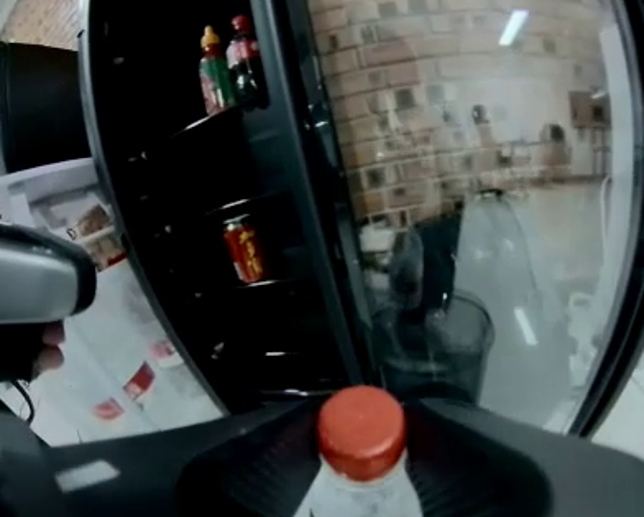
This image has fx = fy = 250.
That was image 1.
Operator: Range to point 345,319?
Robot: approx. 24.8cm
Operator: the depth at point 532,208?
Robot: approx. 54.7cm
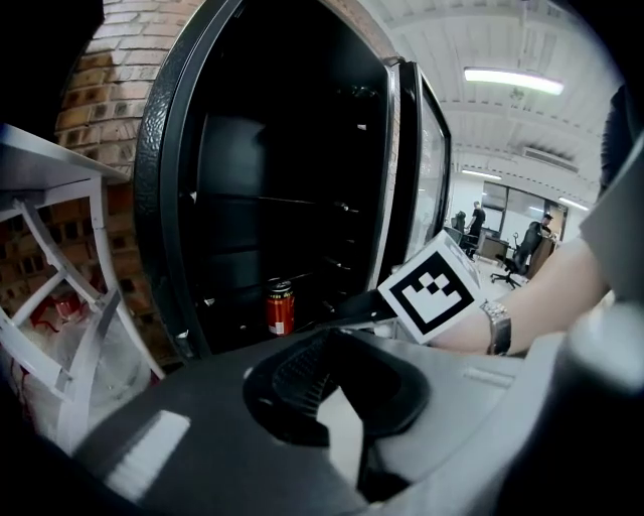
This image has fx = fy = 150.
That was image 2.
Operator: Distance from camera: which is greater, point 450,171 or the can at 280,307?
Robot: point 450,171
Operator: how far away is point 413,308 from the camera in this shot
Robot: approx. 11.2cm
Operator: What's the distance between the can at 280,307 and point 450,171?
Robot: approx. 71.4cm
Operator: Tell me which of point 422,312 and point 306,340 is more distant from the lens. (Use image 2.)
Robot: point 422,312
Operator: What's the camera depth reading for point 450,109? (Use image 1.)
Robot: approx. 52.7cm
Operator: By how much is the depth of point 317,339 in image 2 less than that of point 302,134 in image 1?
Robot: 11.1cm
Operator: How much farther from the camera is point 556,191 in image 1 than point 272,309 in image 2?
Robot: 22.7cm
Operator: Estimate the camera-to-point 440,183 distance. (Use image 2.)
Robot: approx. 45.2cm
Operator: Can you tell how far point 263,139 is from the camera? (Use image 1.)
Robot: approx. 58.4cm
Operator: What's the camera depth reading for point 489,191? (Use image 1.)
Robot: approx. 56.8cm
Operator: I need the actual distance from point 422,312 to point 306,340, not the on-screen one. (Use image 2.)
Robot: approx. 9.4cm
